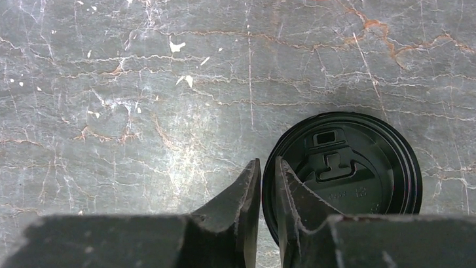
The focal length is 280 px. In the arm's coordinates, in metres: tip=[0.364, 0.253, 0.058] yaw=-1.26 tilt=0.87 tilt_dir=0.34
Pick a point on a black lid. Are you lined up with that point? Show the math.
Black lid: pixel (346, 152)
Spot straight below the gripper: (269, 161)
Offset right in the image: about 0.046 m
Offset up in the image: about 0.005 m
Image right, in the arm's axes = (cos(yaw), sin(yaw)) = (cos(-1.26), sin(-1.26)) = (0.306, -0.952)
Image up, in the arm's axes = (-sin(yaw), cos(yaw)) = (0.952, 0.306)
Move = offset right * image right + offset up * image up = 0.046 * (0.306, -0.952) + 0.005 * (0.952, 0.306) = (0.019, -0.042) m
Goal = tip + move = (0.364, 0.253) + (0.019, -0.042) = (0.383, 0.211) m
Length of the move = sqrt(0.019^2 + (-0.042)^2) = 0.046 m
Lined up (within 0.02 m)? 0.046 >= 0.02, so no
